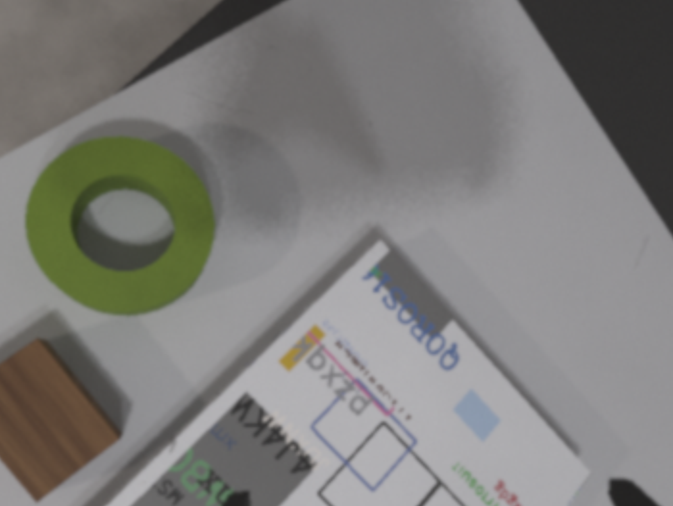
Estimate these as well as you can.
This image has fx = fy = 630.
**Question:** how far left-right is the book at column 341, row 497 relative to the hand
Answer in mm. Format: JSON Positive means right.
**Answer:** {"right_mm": -19}

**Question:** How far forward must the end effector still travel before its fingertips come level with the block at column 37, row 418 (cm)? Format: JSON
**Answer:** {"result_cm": 7.3}

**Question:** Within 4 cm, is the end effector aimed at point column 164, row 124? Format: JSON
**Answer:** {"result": false}

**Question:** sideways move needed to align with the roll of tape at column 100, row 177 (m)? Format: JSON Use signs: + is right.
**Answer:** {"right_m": -0.096}

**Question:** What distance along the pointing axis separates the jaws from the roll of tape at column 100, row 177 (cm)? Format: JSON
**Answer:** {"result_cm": 10.6}

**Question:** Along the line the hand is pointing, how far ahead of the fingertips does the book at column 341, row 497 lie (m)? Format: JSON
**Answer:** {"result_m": 0.091}

